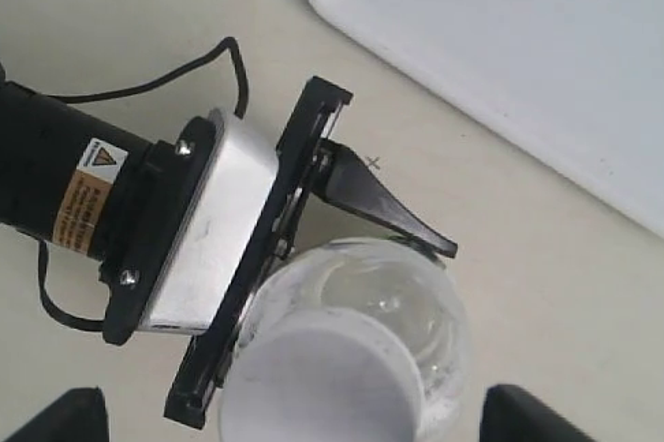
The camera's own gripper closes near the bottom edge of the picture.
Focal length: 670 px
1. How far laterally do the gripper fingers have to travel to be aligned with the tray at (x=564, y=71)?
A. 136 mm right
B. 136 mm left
A
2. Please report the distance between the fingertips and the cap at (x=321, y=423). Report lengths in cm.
0.8 cm.
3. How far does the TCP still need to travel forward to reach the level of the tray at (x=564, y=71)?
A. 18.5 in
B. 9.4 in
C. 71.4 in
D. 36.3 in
B
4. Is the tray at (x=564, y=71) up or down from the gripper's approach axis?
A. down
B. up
B
